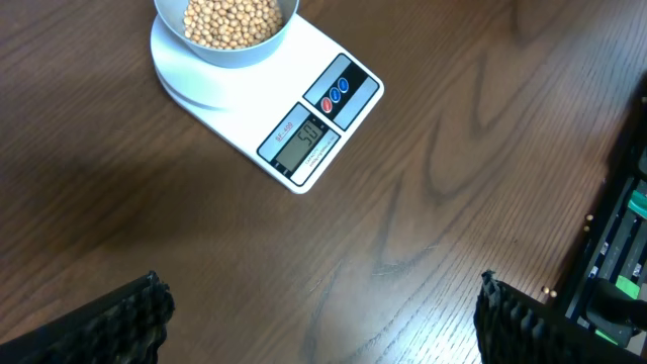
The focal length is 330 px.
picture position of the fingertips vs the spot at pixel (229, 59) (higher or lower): lower
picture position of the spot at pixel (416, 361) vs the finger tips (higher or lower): lower
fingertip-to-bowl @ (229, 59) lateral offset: left 3 inches
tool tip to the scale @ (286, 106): 10 inches
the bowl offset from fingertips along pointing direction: 9 inches
